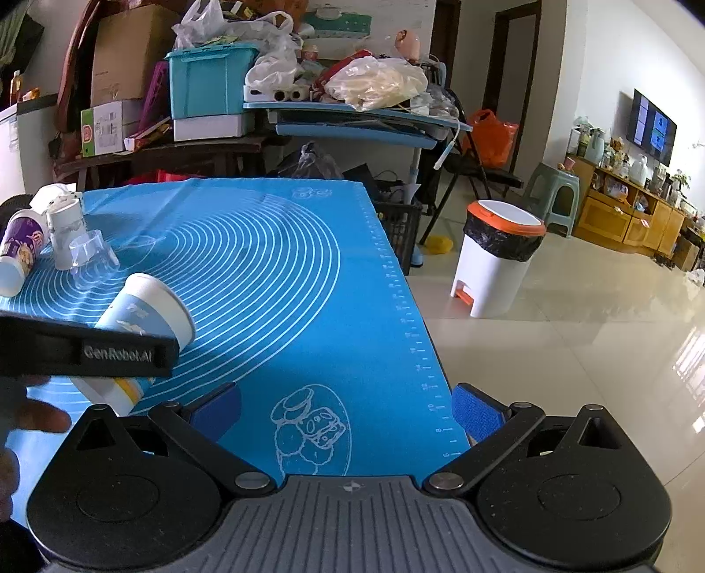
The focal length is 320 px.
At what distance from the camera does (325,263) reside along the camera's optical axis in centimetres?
34.4

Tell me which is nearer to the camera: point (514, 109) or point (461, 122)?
point (461, 122)

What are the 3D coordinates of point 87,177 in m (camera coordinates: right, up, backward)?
(-1.062, 0.534, -0.927)

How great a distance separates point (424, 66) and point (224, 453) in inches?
57.55

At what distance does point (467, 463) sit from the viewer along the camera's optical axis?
6.2 cm

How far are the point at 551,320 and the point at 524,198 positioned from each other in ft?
4.389

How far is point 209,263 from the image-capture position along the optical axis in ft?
1.062

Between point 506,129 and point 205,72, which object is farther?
point 506,129

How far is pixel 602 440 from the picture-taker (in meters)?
0.067

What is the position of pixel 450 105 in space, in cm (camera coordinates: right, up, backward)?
(36.7, 75.2, -100.1)

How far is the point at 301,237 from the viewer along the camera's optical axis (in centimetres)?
38.9

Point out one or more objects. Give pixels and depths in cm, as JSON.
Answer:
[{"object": "blue mat", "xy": [282, 282], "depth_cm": 30.6}]

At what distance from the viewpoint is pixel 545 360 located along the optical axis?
0.932m

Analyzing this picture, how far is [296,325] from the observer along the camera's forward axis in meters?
0.259

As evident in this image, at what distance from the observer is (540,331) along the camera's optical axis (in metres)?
1.047

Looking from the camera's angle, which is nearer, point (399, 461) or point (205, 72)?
point (399, 461)

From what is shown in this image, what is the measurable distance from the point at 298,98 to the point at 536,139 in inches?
80.46

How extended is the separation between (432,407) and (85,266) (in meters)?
0.360
